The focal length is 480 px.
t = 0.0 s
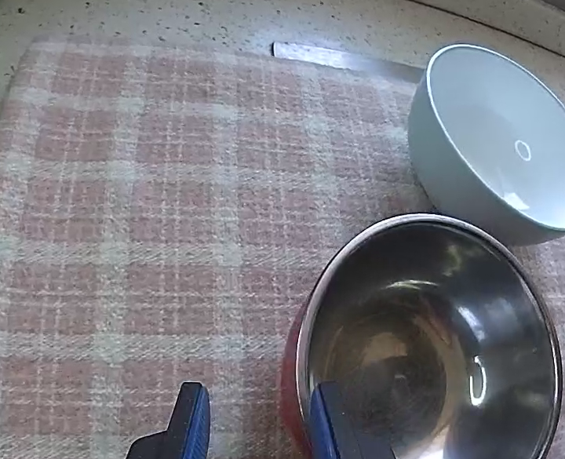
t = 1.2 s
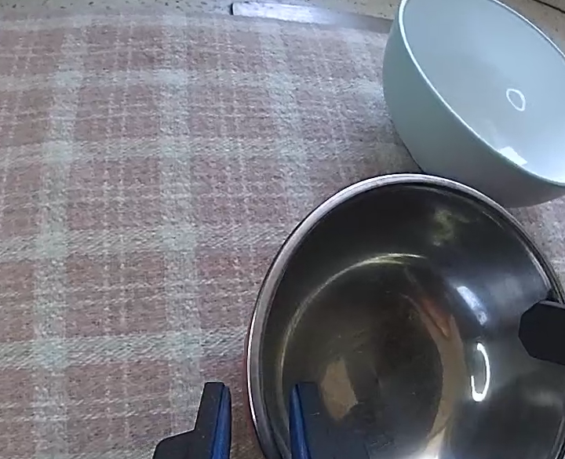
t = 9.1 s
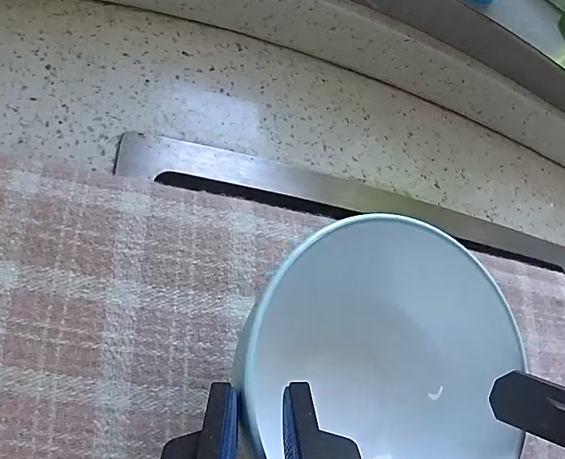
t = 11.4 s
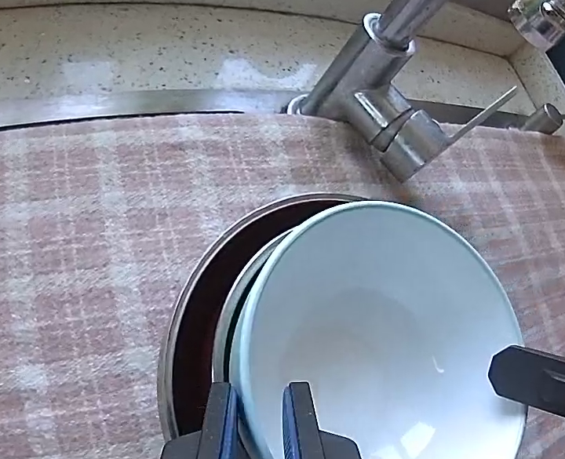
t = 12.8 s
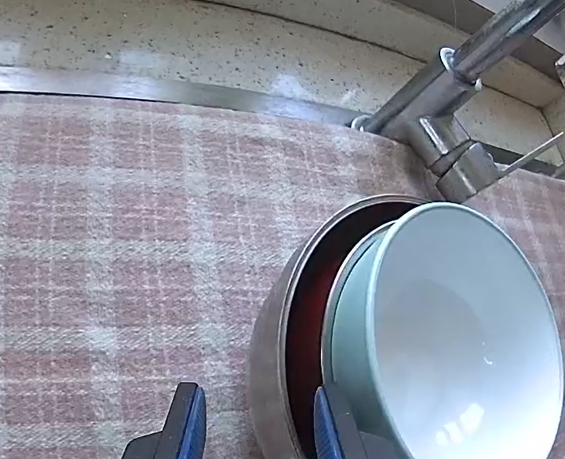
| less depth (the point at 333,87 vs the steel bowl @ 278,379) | The steel bowl @ 278,379 |
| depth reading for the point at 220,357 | 20.6 centimeters |
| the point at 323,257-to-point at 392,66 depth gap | 26.5 centimeters |
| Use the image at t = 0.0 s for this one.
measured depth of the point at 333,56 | 32.6 centimeters |
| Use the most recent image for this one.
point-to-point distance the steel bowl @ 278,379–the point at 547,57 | 53.5 centimeters |
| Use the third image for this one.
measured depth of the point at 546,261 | 35.0 centimeters |
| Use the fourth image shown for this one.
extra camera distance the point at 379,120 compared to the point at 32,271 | 8.6 centimeters |
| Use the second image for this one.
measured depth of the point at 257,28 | 23.5 centimeters |
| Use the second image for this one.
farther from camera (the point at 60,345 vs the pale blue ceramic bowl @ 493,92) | The pale blue ceramic bowl @ 493,92 |
